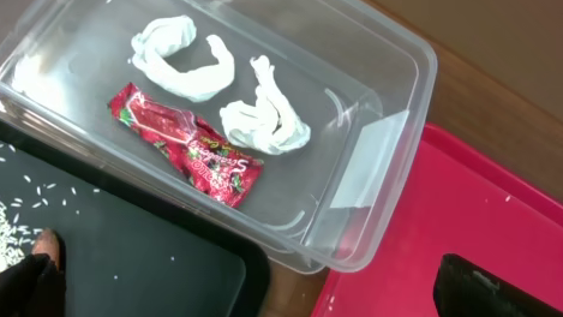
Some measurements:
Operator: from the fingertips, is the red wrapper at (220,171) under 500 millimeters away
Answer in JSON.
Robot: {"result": true}
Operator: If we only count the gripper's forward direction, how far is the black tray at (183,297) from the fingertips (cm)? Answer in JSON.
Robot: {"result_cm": 14.7}
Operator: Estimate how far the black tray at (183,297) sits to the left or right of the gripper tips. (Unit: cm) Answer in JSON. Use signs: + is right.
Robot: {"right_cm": -5.1}
